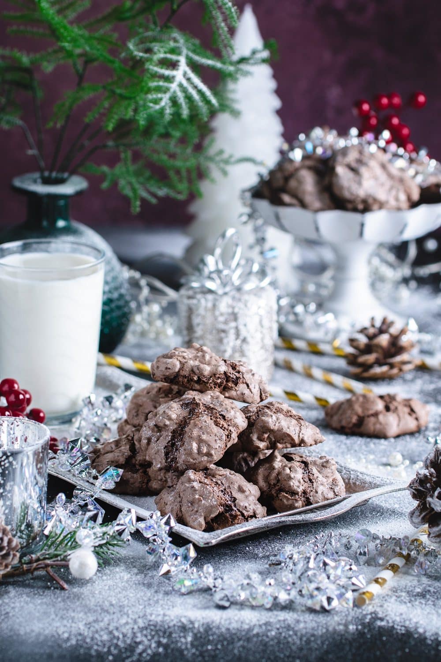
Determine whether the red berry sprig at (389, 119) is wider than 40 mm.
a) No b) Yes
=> b) Yes
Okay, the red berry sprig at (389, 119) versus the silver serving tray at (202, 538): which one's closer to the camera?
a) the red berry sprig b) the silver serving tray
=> b) the silver serving tray
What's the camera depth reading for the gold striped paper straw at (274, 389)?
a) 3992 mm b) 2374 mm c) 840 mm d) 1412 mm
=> c) 840 mm
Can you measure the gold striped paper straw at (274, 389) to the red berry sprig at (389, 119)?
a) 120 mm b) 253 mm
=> b) 253 mm
